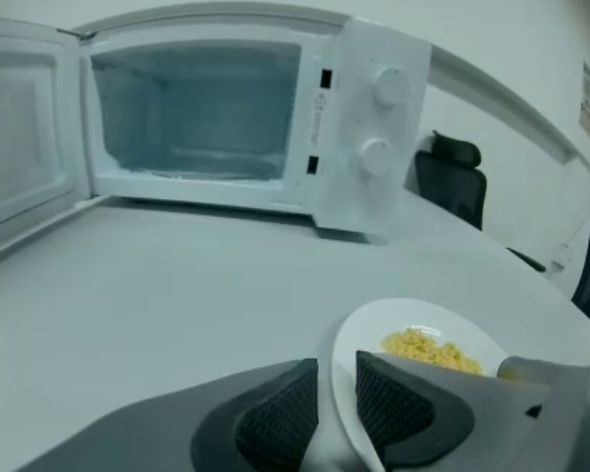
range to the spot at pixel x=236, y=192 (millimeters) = 297
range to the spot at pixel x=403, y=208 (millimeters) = 559
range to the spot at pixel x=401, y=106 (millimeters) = 231
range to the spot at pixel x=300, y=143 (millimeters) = 277
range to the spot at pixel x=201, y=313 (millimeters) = 148
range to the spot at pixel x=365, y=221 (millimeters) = 295
